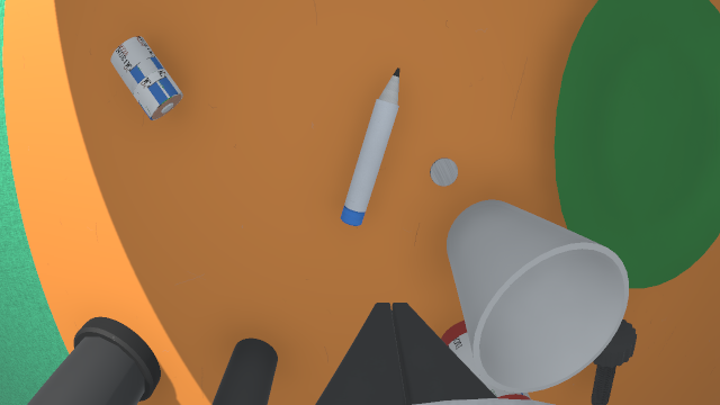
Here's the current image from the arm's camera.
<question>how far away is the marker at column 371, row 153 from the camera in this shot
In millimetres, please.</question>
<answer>212mm</answer>
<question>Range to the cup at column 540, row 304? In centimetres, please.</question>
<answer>20.5cm</answer>
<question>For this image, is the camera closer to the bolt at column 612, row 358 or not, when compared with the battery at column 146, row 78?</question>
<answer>No</answer>
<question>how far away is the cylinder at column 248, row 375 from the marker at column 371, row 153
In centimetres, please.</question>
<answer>17.0cm</answer>
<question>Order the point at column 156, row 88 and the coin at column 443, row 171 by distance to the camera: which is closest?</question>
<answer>The point at column 156, row 88</answer>
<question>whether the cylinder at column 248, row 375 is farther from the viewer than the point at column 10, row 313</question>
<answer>No</answer>
